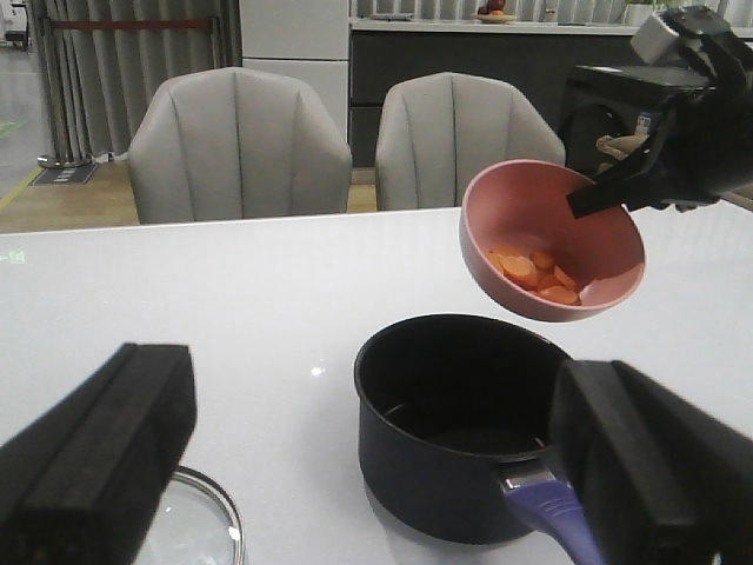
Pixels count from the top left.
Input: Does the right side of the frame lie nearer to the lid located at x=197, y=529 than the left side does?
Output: No.
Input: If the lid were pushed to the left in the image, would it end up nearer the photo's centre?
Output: No.
